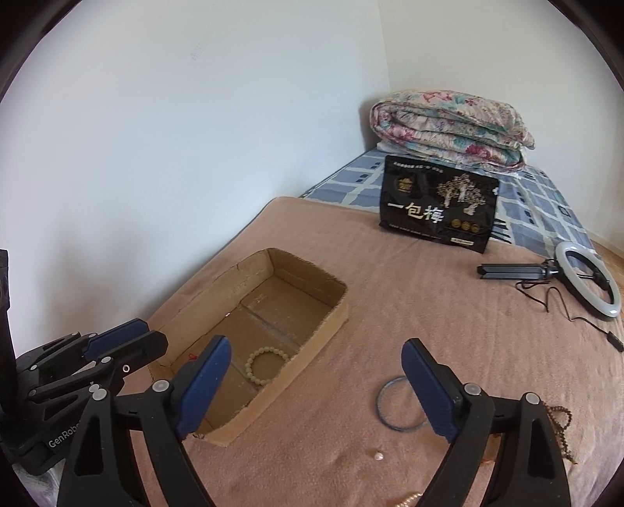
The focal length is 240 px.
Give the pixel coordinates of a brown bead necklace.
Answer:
[562,417]

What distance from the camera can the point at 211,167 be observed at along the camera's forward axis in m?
0.438

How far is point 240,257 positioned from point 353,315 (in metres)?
0.267

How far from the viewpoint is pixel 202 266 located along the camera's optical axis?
491 millimetres

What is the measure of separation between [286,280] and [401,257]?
209 millimetres

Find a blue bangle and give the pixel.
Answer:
[380, 406]

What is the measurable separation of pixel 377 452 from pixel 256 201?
1.880 feet

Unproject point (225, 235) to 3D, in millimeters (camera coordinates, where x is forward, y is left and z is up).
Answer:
(527, 206, 82)

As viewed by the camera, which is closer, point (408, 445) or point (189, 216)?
point (408, 445)

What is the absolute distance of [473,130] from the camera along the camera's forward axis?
68.9cm

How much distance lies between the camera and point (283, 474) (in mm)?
188

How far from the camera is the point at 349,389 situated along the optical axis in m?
0.259

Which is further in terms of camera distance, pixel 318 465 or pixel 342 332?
pixel 342 332

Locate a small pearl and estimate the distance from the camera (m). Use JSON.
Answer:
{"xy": [378, 455], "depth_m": 0.189}

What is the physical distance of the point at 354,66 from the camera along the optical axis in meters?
0.738

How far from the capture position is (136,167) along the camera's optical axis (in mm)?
301

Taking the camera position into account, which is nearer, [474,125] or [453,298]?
[453,298]

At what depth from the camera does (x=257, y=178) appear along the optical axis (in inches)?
21.92

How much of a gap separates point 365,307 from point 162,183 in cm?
41.6

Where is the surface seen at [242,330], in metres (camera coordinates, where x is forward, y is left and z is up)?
(0.337, 0.106, -0.089)
